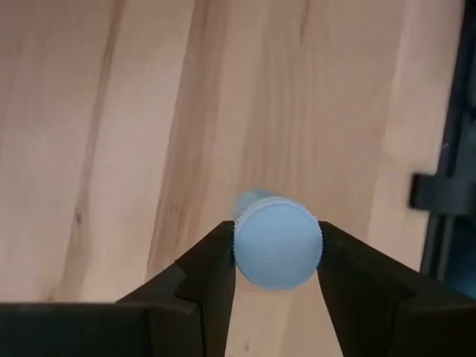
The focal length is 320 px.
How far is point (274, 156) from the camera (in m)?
0.210
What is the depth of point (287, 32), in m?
0.212
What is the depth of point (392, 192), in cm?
22.2
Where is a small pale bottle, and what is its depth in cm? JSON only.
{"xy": [278, 241], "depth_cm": 10.0}
